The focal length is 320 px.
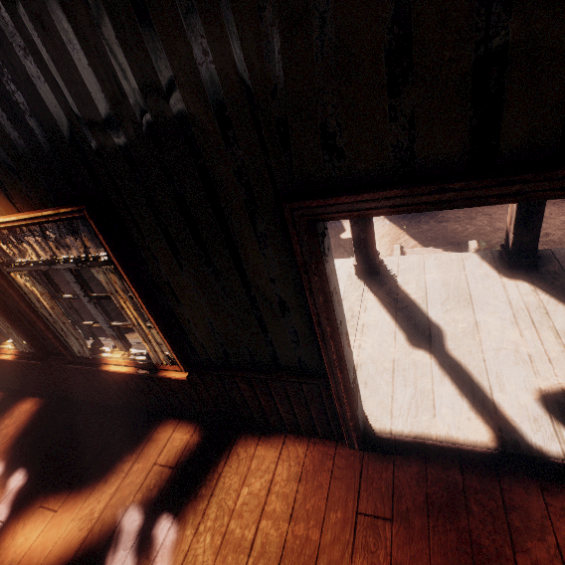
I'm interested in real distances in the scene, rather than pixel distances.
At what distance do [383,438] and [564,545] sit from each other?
124 centimetres

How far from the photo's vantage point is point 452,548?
7.05ft

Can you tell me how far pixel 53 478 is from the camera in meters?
3.40

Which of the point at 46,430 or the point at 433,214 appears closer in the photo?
the point at 46,430

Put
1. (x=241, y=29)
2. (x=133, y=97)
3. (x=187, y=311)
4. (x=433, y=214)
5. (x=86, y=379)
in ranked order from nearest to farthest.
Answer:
1. (x=241, y=29)
2. (x=133, y=97)
3. (x=187, y=311)
4. (x=86, y=379)
5. (x=433, y=214)

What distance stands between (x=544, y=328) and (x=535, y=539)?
2.02m

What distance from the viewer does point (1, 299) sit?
131 inches

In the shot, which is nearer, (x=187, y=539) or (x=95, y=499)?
(x=187, y=539)

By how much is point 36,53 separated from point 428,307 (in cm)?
413

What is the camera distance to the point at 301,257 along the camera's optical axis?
1761 millimetres

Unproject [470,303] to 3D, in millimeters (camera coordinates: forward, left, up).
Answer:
(3818, -2286, -255)

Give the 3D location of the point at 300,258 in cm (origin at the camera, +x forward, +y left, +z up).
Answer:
(177, -11, 14)

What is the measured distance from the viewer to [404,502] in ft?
7.94

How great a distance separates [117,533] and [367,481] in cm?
214

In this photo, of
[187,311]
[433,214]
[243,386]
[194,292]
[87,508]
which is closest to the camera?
[194,292]

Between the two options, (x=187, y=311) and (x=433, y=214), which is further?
(x=433, y=214)

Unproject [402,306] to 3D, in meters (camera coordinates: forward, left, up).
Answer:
(4.08, -1.56, -0.31)

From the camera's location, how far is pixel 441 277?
4.36m

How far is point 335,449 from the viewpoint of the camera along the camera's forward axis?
2.88 meters

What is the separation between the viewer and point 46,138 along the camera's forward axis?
1.92 m

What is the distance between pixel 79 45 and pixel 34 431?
4.36 m

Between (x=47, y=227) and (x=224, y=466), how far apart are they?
8.18ft

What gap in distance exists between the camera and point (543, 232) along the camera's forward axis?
6.14m
